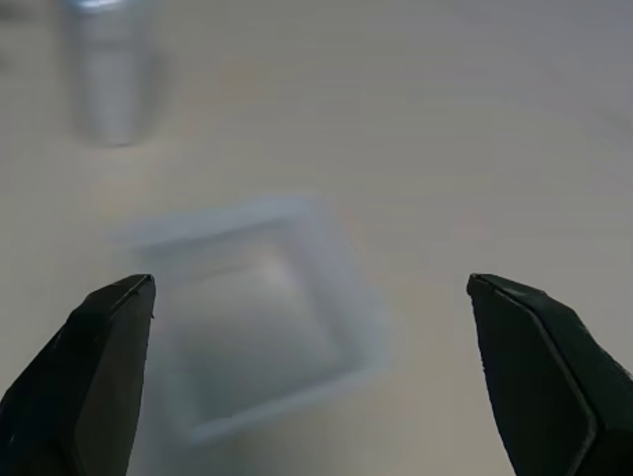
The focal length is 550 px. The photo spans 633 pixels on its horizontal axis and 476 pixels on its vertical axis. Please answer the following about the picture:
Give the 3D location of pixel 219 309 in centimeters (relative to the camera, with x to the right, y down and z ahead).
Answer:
(-5.0, 3.7, 27.6)

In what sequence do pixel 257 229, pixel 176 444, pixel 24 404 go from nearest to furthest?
pixel 24 404 → pixel 176 444 → pixel 257 229

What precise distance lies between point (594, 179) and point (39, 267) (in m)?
0.379

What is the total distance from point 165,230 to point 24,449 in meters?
0.249

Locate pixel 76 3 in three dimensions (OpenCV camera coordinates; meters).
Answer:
(-0.138, -0.134, 0.304)

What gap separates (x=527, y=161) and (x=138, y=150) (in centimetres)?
27.9

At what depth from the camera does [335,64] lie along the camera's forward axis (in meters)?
0.475

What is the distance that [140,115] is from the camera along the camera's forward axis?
0.385m

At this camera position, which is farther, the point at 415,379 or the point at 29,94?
the point at 29,94

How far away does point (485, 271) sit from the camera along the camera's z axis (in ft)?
1.075

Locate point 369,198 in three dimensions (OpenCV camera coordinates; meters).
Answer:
(0.033, -0.025, 0.357)

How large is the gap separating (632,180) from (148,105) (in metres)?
0.359

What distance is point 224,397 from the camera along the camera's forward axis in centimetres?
24.4

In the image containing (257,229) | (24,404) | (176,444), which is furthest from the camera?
(257,229)

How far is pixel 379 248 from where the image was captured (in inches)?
12.79

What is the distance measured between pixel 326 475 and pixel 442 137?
0.903ft

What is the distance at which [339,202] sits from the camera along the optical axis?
1.146ft

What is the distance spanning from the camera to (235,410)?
0.789 ft

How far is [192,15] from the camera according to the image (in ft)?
1.657

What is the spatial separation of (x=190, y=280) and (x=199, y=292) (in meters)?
0.010

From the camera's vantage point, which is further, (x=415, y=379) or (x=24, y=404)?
(x=415, y=379)

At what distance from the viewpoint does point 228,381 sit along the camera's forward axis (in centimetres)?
24.9

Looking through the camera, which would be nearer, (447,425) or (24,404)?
(24,404)
